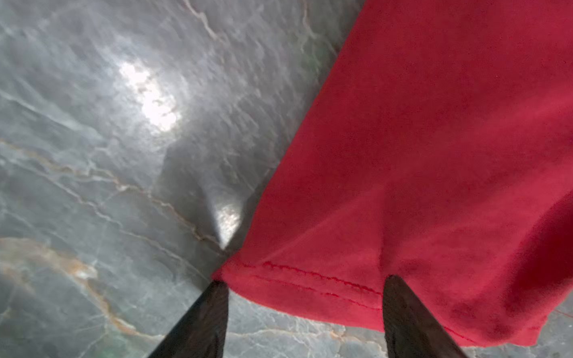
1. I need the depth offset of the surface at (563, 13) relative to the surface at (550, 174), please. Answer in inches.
-0.9
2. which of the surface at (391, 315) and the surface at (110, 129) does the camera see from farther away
surface at (391, 315)
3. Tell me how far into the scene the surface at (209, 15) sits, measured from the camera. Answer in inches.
2.4
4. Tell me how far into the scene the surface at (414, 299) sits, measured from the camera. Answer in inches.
3.2
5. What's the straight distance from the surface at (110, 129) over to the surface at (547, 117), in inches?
4.9
